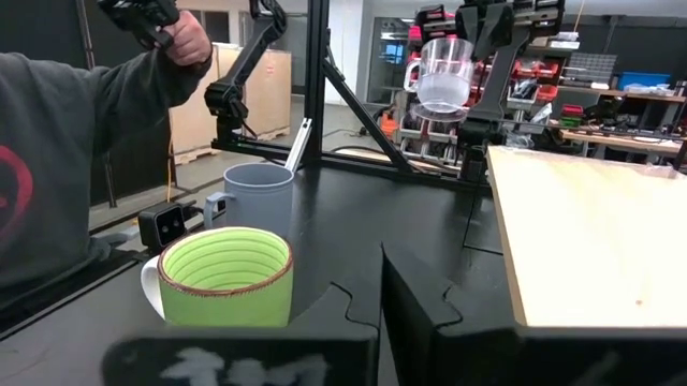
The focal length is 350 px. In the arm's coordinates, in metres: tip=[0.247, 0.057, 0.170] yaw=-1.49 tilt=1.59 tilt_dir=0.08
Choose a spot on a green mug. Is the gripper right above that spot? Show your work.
Green mug: pixel (218, 279)
Where the gripper would land: (364, 375)
Offset right in the image: about -0.102 m
Offset up in the image: about 0.138 m
Image right, in the arm's axes = (cos(yaw), sin(yaw)) = (cos(-1.49), sin(-1.49)) = (0.081, -0.997)
Image up, in the arm's axes = (-sin(yaw), cos(yaw)) = (0.997, 0.081)
Move = offset right * image right + offset up * image up = -0.102 * (0.081, -0.997) + 0.138 * (0.997, 0.081) = (0.129, 0.113) m
Goal = tip + move = (0.247, 0.057) + (0.129, 0.113) = (0.376, 0.170) m
Distance to move = sqrt(0.129^2 + 0.113^2) = 0.171 m
Lined up (within 0.02 m)? 0.171 >= 0.02, so no
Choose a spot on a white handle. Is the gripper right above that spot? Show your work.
White handle: pixel (148, 273)
Where the gripper would land: (364, 375)
Offset right in the image: about -0.156 m
Offset up in the image: about 0.137 m
Image right, in the arm's axes = (cos(yaw), sin(yaw)) = (cos(-1.49), sin(-1.49)) = (0.081, -0.997)
Image up, in the arm's axes = (-sin(yaw), cos(yaw)) = (0.997, 0.081)
Move = offset right * image right + offset up * image up = -0.156 * (0.081, -0.997) + 0.137 * (0.997, 0.081) = (0.124, 0.167) m
Goal = tip + move = (0.247, 0.057) + (0.124, 0.167) = (0.371, 0.224) m
Distance to move = sqrt(0.124^2 + 0.167^2) = 0.208 m
Lined up (within 0.02 m)? 0.208 >= 0.02, so no
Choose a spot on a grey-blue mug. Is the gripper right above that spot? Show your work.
Grey-blue mug: pixel (256, 194)
Where the gripper would land: (364, 375)
Offset right in the image: about -0.112 m
Offset up in the image: about 0.303 m
Image right, in the arm's axes = (cos(yaw), sin(yaw)) = (cos(-1.49), sin(-1.49)) = (0.081, -0.997)
Image up, in the arm's axes = (-sin(yaw), cos(yaw)) = (0.997, 0.081)
Move = offset right * image right + offset up * image up = -0.112 * (0.081, -0.997) + 0.303 * (0.997, 0.081) = (0.293, 0.136) m
Goal = tip + move = (0.247, 0.057) + (0.293, 0.136) = (0.540, 0.193) m
Distance to move = sqrt(0.293^2 + 0.136^2) = 0.323 m
Lined up (within 0.02 m)? 0.323 >= 0.02, so no
